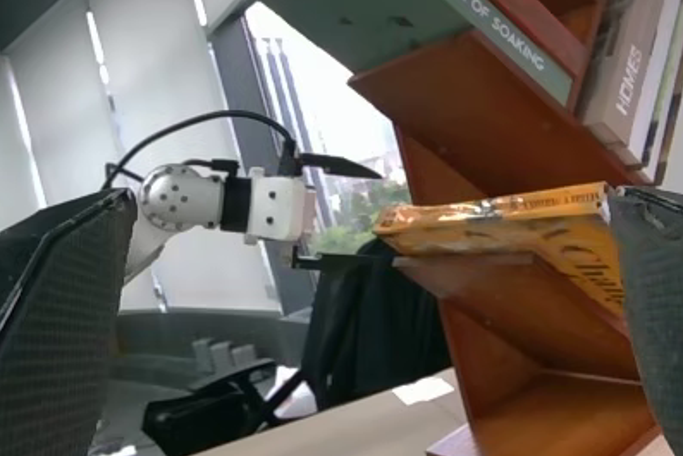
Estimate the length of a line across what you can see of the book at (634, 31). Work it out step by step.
Physical span ≈ 4.3 cm
Opposite edges: (600, 23), (654, 36)
Span in the image = √((654 − 600)² + (36 − 23)²) = 56 px
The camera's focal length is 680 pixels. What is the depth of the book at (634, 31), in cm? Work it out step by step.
Distance from the camera = focal length × physical span ÷ span in the image = 680 × 4.3 ÷ 56 = 52.2 cm
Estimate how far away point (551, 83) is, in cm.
48.3
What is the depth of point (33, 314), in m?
0.068
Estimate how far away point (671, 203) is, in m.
0.085
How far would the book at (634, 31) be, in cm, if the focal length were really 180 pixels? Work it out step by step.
Distance from the camera = focal length × physical span ÷ span in the image = 180 × 4.3 ÷ 56 = 13.8 cm
